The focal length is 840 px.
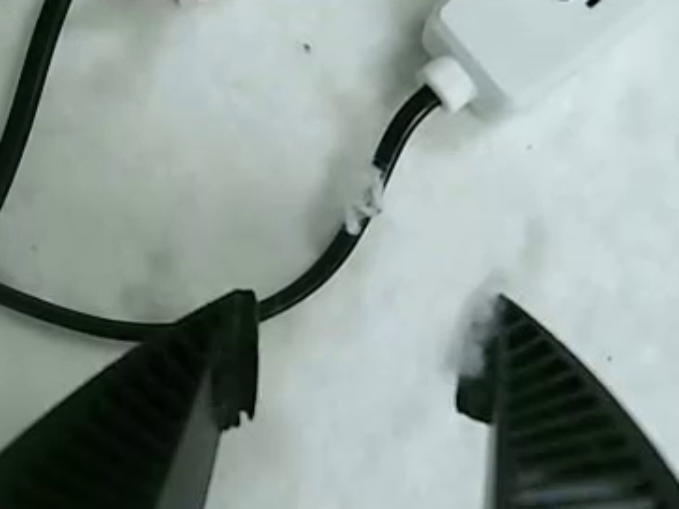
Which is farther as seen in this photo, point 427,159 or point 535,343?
point 427,159

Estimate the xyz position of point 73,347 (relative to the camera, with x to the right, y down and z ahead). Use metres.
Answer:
(-0.055, 0.019, 0.175)

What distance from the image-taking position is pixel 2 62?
184 millimetres

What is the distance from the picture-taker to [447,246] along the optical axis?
18.2 cm

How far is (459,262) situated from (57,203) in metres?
0.087

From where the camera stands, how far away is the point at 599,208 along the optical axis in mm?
184

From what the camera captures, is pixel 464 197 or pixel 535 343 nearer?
pixel 535 343

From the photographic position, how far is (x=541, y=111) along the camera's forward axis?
7.38 inches

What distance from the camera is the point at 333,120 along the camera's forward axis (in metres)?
0.185

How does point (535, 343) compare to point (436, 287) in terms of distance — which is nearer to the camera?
point (535, 343)

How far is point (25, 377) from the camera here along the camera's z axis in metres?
0.173

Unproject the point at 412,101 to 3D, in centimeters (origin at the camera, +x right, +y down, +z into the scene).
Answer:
(1.5, -3.2, 17.6)

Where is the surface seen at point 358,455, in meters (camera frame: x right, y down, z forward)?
(0.004, 0.041, 0.174)

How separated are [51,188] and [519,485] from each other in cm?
12.4

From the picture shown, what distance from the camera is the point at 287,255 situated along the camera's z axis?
0.180 meters

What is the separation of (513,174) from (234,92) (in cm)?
6.4

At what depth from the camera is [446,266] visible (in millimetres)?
181

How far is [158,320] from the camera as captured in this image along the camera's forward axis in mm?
176

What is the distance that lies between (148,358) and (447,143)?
92mm
